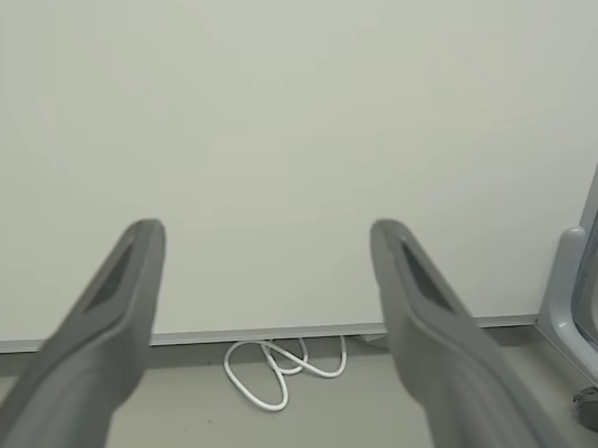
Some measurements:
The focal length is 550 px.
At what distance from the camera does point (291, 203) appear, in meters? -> 0.753 meters.
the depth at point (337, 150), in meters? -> About 0.729 meters from the camera.
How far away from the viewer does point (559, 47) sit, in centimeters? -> Its depth is about 71.8 centimeters.
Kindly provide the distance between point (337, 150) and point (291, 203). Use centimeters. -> I get 9.7 centimeters.
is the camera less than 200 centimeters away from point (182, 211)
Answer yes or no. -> yes
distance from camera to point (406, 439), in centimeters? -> About 77.0 centimeters.
